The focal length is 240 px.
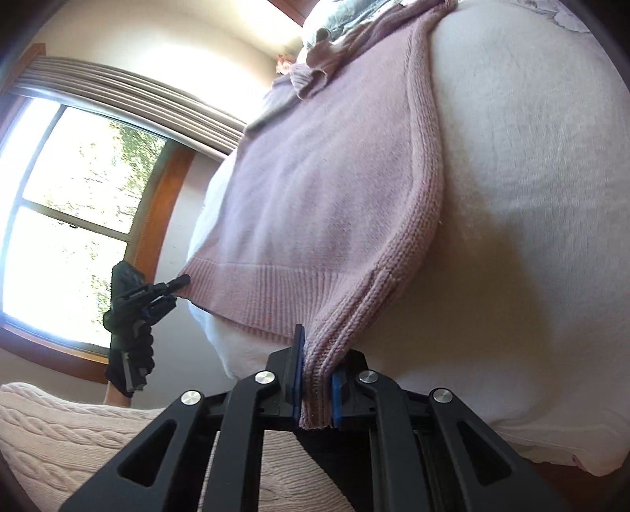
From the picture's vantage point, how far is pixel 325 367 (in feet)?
0.284

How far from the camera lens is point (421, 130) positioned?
112 mm

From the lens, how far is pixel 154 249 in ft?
3.819

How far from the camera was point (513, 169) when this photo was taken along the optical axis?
71 millimetres

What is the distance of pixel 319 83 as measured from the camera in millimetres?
260

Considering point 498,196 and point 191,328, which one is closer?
point 498,196

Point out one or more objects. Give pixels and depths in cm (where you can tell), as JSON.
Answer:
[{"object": "pink knit sweater", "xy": [315, 177], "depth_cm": 21.2}, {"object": "window", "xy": [79, 217]}, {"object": "pale cable-knit fabric", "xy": [59, 433]}, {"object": "white bed cover", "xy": [531, 196]}]

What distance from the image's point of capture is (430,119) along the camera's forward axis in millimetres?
109

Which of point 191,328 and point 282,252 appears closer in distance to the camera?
point 282,252

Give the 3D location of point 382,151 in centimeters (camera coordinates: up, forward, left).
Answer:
(7.8, 14.4, -4.5)

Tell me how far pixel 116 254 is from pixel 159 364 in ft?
2.262

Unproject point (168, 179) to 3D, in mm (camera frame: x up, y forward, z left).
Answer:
(538, 1187, 877)

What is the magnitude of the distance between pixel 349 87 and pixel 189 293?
1.186ft

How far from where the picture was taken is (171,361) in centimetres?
118.0

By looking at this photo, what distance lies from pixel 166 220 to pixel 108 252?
42.0cm

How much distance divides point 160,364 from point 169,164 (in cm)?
120.2

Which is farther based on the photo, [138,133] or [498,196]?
[138,133]

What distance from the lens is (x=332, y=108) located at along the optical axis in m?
0.228
